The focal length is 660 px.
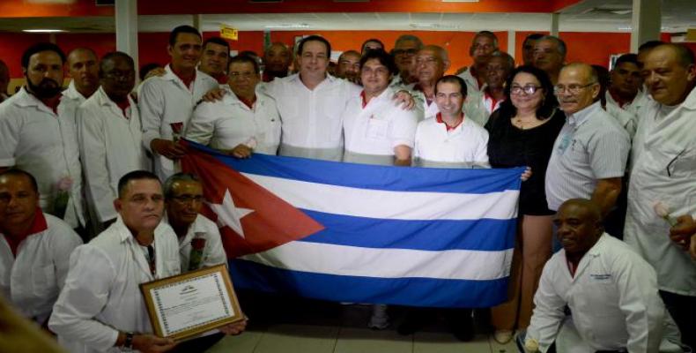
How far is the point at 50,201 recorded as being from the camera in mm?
3734

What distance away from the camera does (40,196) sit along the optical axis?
12.1 feet

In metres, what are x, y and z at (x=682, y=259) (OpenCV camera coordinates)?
(1.61, 0.40, 3.16)

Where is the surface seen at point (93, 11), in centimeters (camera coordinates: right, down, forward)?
(-482, -313, 1245)

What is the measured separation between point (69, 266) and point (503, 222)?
237 cm

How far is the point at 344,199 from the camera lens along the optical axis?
3.98 metres

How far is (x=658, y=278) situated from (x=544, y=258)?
0.80 metres

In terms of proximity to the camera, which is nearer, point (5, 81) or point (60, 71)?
point (60, 71)

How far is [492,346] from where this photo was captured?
159 inches

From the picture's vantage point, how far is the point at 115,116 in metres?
4.01

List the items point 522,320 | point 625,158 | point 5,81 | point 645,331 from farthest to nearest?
1. point 5,81
2. point 522,320
3. point 625,158
4. point 645,331

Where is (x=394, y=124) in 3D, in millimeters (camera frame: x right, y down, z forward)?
(292, -326, 4152)

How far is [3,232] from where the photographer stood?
10.4 ft

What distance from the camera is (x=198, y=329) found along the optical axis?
9.96 feet

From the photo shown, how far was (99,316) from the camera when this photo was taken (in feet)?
9.51

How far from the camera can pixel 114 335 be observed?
2.83 metres

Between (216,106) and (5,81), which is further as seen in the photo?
(5,81)

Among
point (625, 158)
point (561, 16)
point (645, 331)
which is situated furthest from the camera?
point (561, 16)

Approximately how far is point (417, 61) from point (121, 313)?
259cm

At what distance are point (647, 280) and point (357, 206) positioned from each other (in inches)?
66.9

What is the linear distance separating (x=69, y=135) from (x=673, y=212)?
3260 mm

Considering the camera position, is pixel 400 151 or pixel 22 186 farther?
pixel 400 151

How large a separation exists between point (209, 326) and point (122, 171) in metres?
1.39
